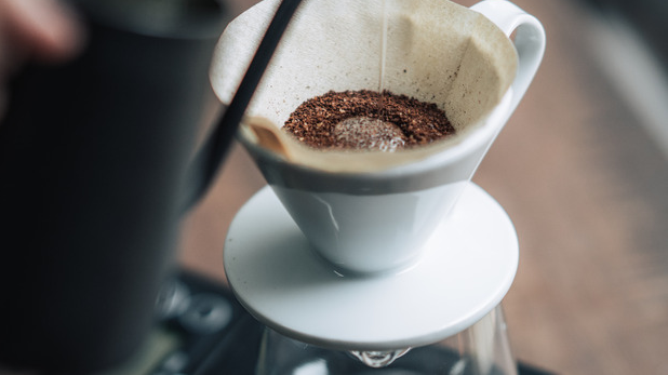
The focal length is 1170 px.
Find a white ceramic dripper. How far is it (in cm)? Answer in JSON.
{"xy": [421, 68], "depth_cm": 43.9}
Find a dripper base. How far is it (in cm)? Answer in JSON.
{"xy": [371, 298], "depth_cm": 43.8}
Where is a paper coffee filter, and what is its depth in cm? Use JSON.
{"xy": [355, 61], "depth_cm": 44.7}
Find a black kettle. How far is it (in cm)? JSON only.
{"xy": [85, 171], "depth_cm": 37.3}
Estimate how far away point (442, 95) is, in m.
0.43
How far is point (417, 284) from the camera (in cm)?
44.0
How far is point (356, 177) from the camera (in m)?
0.39
